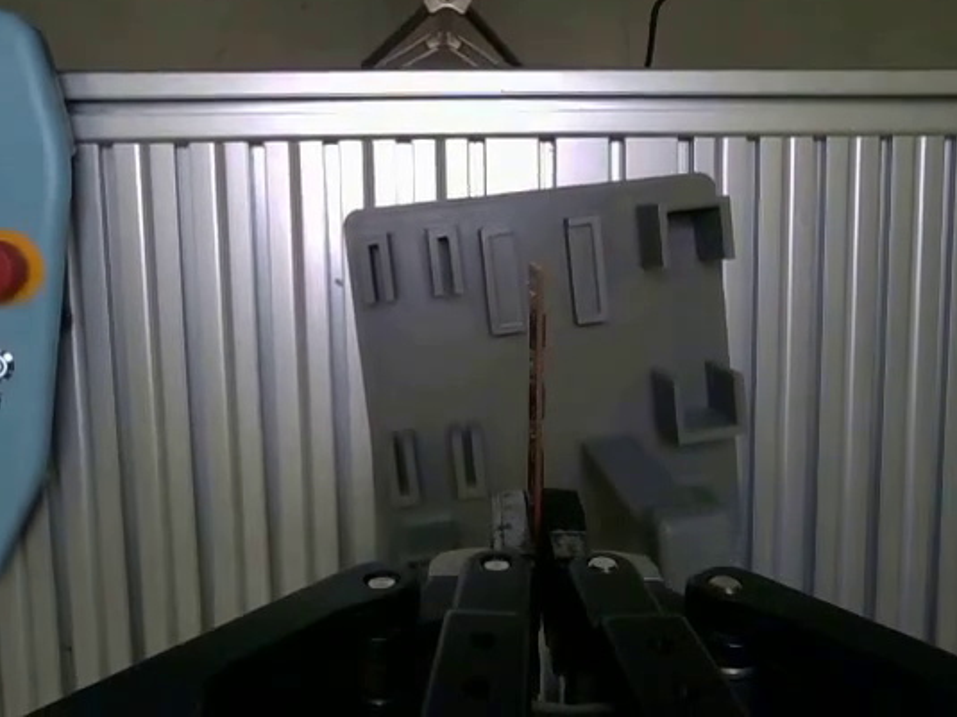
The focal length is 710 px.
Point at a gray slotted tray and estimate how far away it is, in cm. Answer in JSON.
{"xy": [616, 331], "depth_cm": 39.3}
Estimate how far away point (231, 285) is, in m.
0.382
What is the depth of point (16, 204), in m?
0.338
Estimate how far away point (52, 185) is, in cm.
34.0
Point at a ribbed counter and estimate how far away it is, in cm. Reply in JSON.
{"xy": [206, 397], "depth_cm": 38.6}
